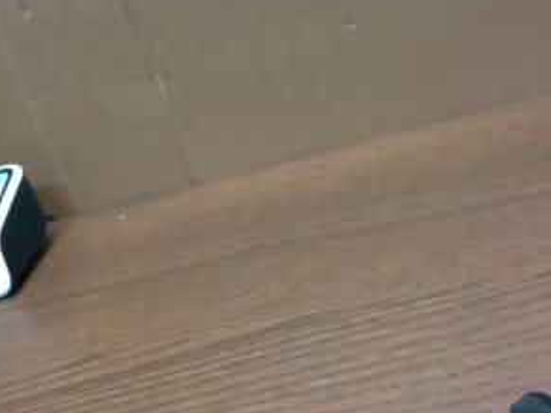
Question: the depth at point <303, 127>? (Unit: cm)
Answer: 62.5 cm.

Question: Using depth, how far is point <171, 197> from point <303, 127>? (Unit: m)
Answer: I get 0.158 m.

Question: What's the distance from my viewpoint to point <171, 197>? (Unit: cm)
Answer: 65.1 cm or so.

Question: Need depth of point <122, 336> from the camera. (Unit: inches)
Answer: 17.8 in, roughly.

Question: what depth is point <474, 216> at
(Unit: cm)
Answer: 46.0 cm, roughly.

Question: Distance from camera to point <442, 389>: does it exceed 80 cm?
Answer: no

